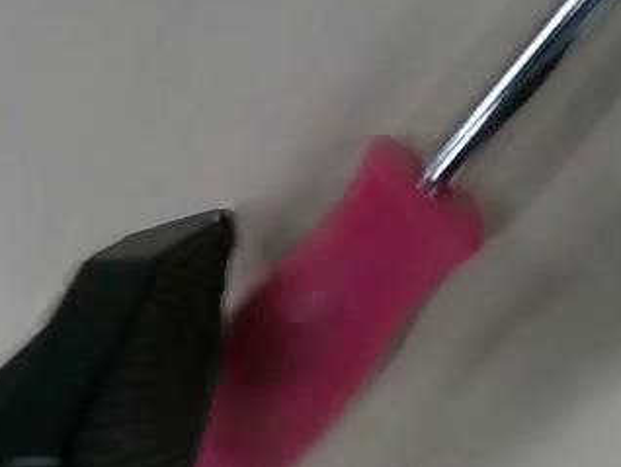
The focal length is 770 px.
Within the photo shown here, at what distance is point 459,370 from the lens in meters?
0.11

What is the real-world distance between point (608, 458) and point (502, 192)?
43mm

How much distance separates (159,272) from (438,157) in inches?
1.61

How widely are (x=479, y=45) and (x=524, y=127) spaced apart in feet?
0.04

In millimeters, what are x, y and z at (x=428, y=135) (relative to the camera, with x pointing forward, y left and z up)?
(102, -16, 13)

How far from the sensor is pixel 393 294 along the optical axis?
103 mm

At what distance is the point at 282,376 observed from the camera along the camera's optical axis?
108 mm

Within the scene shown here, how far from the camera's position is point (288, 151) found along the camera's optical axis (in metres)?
0.11

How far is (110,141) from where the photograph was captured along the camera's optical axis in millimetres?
114

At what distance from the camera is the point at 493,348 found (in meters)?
0.11

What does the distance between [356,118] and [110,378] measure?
0.167 ft

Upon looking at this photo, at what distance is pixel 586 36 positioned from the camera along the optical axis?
0.300 feet

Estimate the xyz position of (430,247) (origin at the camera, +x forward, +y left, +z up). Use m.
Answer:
(0.100, -0.016, -0.002)

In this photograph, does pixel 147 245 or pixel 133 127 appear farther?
pixel 133 127

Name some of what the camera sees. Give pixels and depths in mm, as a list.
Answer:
- pink-handled screwdriver [346,284]: 103 mm

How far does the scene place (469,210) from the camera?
10.2 centimetres
